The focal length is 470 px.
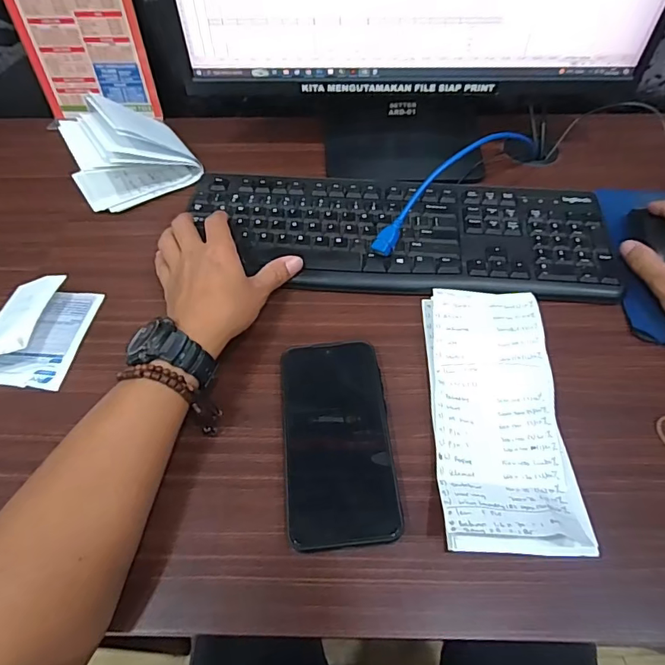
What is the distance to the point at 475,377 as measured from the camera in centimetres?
38.1

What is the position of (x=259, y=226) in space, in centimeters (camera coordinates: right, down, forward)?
(-7.5, -11.0, 48.2)

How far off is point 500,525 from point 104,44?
2.234 feet

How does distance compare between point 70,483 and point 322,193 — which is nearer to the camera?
point 70,483

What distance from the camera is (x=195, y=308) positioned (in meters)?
0.365

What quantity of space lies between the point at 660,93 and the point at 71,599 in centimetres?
84.6

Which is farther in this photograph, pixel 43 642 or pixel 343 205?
pixel 343 205

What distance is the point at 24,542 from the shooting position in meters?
0.256

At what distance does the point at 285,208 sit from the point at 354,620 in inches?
14.97

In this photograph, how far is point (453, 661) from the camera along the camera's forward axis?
1.556 feet

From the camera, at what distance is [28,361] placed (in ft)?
1.348

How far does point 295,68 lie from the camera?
0.508m

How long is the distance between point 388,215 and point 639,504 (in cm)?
33.2

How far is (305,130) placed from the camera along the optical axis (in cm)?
63.3

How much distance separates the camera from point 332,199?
1.660 feet

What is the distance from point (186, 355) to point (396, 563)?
0.206 meters

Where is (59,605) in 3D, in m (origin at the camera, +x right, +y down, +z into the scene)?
(-0.148, 0.148, 0.253)

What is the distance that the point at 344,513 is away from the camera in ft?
1.069

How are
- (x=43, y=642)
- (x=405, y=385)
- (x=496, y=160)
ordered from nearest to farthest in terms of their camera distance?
1. (x=43, y=642)
2. (x=405, y=385)
3. (x=496, y=160)

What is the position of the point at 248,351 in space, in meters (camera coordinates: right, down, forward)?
(-0.076, 0.017, 0.419)

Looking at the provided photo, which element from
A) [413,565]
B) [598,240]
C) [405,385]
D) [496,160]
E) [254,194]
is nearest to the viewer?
[413,565]

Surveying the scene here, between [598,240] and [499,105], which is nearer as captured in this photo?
[598,240]

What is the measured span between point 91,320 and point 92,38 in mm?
383
